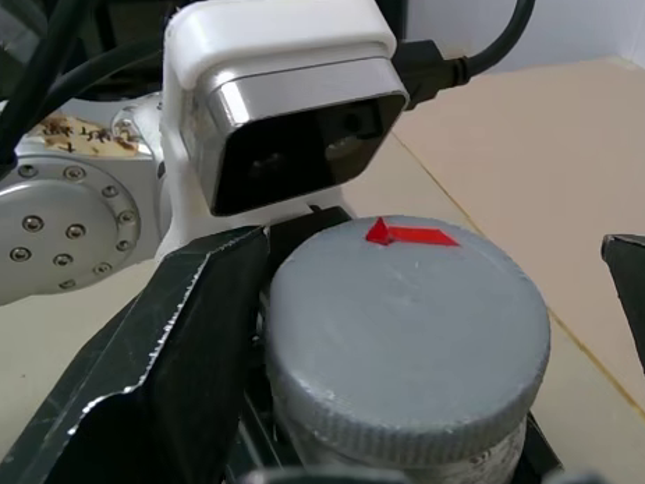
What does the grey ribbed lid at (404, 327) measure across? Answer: Just about 4.4 cm.
